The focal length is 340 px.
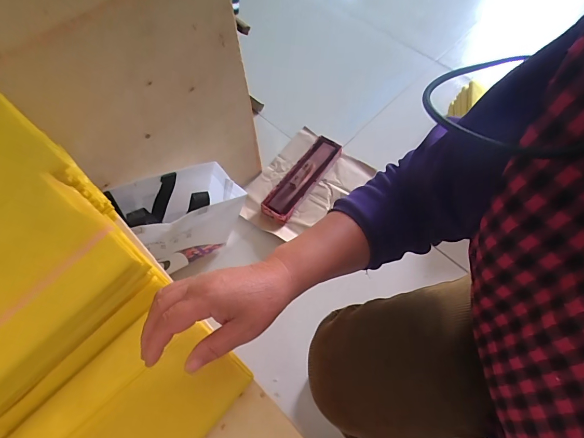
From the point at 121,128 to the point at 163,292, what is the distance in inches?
15.28

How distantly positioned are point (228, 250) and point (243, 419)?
1.924 feet

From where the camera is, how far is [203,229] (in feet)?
2.397

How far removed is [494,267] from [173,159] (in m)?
0.596

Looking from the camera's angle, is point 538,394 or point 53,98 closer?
point 538,394

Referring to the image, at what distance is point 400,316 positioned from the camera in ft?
1.198

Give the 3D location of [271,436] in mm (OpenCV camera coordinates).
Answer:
(-21, 229, 353)

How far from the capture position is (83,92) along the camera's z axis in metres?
0.499

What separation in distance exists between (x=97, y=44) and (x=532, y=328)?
0.598 m

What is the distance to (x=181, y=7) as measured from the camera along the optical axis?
0.526 meters

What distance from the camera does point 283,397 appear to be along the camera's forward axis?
750mm

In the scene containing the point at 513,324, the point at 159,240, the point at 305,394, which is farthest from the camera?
the point at 305,394

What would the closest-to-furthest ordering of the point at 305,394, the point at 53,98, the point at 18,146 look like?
1. the point at 18,146
2. the point at 53,98
3. the point at 305,394

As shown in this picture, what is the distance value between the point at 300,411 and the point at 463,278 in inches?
19.80

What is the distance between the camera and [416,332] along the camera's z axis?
34.3cm

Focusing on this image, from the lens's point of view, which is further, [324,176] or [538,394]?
[324,176]

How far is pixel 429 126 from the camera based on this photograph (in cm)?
127.6

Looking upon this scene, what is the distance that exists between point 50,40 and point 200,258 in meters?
0.531

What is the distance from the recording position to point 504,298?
0.251 metres

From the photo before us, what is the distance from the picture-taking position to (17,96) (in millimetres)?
440

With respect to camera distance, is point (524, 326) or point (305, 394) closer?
point (524, 326)

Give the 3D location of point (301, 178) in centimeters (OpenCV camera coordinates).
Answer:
(2.6, -11.3, 94.3)

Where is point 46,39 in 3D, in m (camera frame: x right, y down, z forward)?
(-0.308, -0.226, 0.421)
